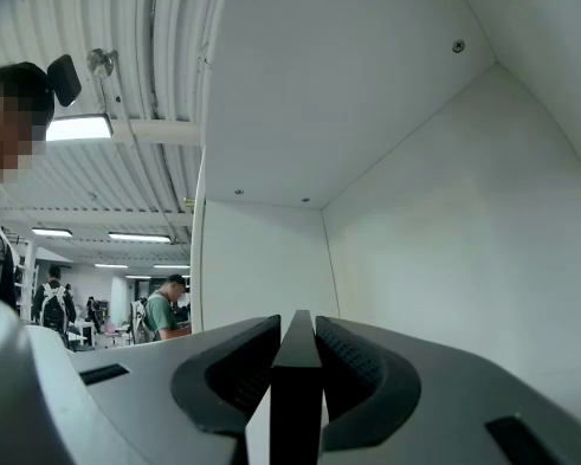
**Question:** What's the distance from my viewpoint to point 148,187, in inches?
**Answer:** 85.7

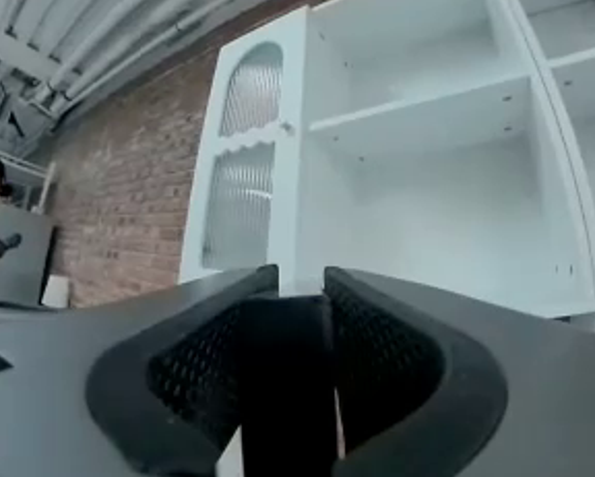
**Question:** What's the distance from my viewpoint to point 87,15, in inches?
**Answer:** 65.2

